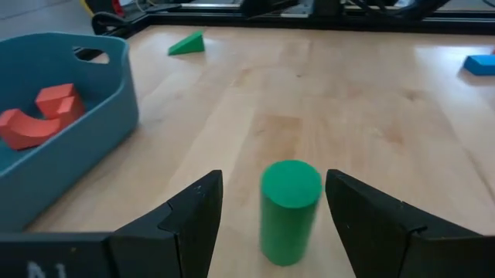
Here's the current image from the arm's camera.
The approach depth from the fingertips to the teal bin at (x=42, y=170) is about 5.1 cm.
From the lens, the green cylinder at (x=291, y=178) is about 11.9 cm away.
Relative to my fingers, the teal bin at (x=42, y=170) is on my left.
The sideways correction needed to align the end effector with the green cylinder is 1.0 cm to the right.
